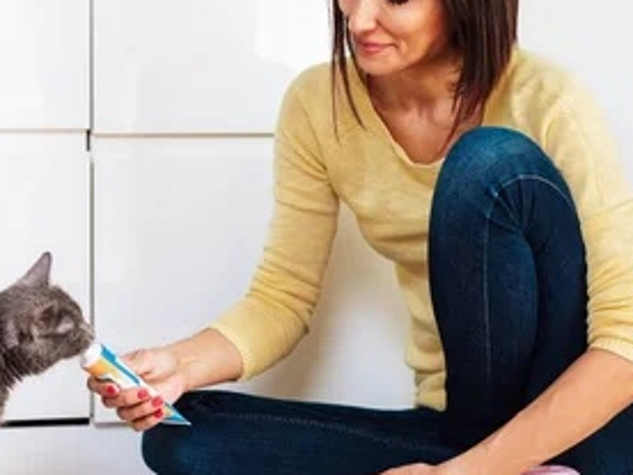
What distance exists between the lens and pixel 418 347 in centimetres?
241

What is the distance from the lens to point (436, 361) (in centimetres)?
237

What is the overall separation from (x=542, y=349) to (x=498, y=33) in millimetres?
369

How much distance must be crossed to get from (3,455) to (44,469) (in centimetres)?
6

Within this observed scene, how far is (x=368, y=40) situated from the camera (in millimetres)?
2113

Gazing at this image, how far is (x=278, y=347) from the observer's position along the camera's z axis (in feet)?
7.60

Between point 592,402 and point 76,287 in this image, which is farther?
point 76,287

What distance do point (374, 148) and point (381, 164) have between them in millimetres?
22

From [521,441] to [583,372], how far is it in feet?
0.34

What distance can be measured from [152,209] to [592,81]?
2.27 ft

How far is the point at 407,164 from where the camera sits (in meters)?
2.25

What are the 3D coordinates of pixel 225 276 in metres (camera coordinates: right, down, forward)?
(-0.13, 0.06, 2.63)

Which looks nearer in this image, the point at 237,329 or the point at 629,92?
the point at 237,329

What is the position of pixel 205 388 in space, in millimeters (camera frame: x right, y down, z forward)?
(-144, 196, 2361)

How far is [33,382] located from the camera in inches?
101

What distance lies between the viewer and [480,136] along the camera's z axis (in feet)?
6.77

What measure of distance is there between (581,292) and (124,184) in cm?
75

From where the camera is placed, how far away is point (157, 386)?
2177mm

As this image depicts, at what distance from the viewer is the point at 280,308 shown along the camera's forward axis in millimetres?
2334

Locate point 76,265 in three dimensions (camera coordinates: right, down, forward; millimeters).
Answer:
(-336, 38, 2556)
